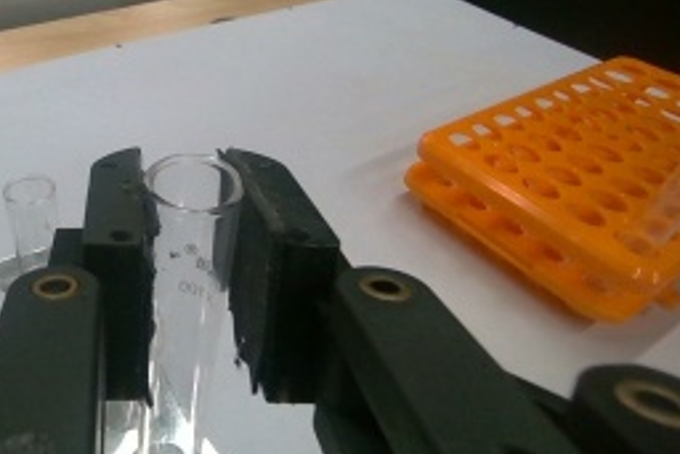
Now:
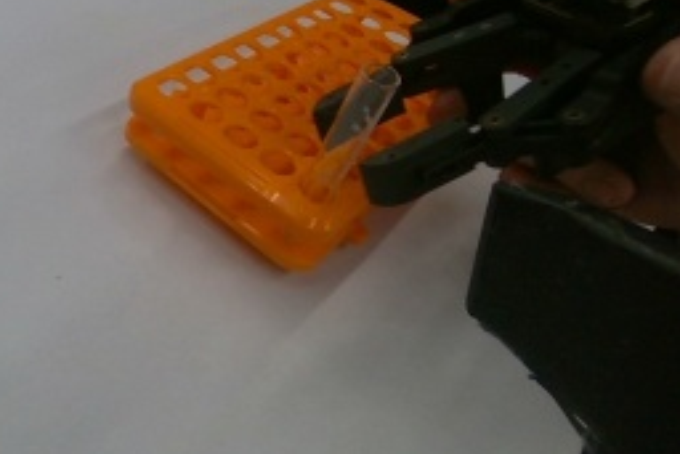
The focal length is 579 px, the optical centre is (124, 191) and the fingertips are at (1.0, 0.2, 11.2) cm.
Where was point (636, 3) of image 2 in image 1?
out of view
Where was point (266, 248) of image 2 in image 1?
[570, 297]
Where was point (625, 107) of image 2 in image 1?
out of view
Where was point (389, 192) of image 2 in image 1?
out of view
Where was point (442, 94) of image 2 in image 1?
out of view
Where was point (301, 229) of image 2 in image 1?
[622, 278]
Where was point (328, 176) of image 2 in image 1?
[646, 232]
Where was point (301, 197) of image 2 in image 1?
[620, 248]
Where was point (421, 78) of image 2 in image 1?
out of view
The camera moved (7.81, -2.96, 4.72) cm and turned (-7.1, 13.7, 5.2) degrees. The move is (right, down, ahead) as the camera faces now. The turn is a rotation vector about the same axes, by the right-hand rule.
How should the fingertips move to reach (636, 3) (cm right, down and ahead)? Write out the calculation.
Match in image 1: out of view, so can't triangulate
Depth ~ 19.9 cm
Right of the camera ~ 17.8 cm
Down from the camera ~ -6.5 cm
From the fingertips = (right, down, depth) - fingertips = (17.8, -6.5, 19.9) - (1.0, 0.2, 11.2) = (16.8, -6.7, 8.7) cm
Between the fingers? no
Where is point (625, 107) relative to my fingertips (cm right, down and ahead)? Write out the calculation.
Match in image 1: out of view, so can't triangulate
Depth ~ 20.3 cm
Right of the camera ~ 17.8 cm
Down from the camera ~ -3.0 cm
From the fingertips = (right, down, depth) - fingertips = (17.8, -3.0, 20.3) - (1.0, 0.2, 11.2) = (16.8, -3.2, 9.1) cm
Between the fingers? no
